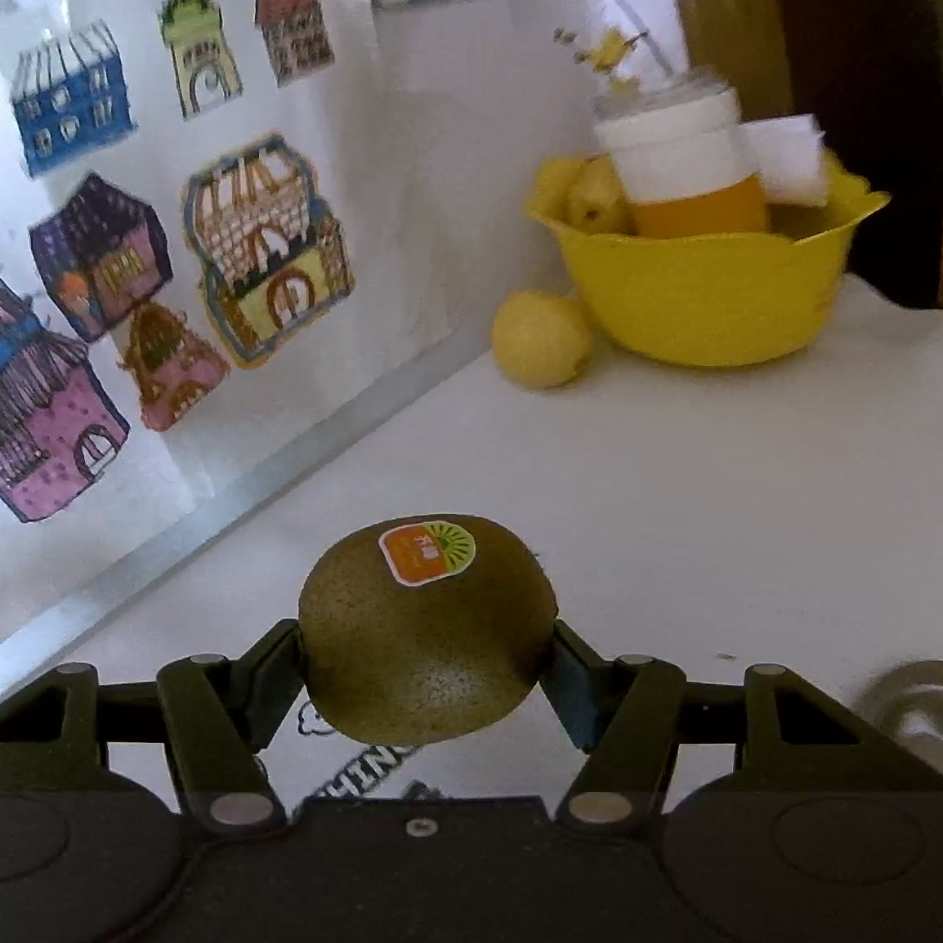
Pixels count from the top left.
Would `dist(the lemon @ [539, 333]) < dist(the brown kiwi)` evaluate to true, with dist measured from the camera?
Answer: no
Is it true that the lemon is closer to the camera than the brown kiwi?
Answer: no
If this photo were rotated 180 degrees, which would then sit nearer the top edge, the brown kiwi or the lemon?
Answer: the brown kiwi
